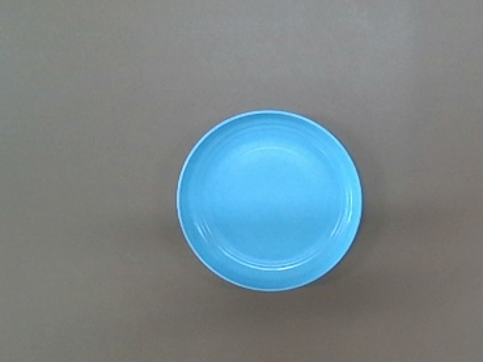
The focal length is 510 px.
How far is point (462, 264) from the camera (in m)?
0.59
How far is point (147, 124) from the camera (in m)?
0.55
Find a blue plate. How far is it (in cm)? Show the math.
Position in the image: (271, 200)
Endpoints: (177, 200), (361, 200)
Size in the image = 361 - 177 = 184 px
Real size: about 19.7 cm
Distance from the camera = focal length * real size / size in the image = 510 * 19.7 / 184 = 54.6 cm
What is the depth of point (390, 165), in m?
0.56
